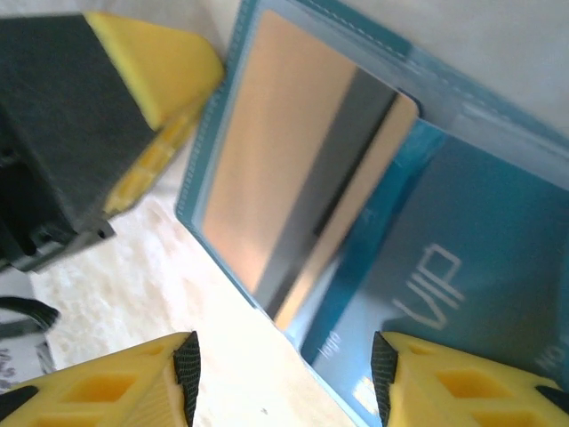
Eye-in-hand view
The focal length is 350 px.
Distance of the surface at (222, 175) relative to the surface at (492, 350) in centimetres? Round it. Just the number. 10
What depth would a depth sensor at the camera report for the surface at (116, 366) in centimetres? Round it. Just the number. 7
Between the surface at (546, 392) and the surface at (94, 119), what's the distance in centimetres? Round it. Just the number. 12
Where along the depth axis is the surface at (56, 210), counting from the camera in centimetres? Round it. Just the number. 9
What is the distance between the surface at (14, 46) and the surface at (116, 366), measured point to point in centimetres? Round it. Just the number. 8
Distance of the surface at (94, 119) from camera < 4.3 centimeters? No
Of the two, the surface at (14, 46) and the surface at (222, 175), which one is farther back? surface at (222, 175)
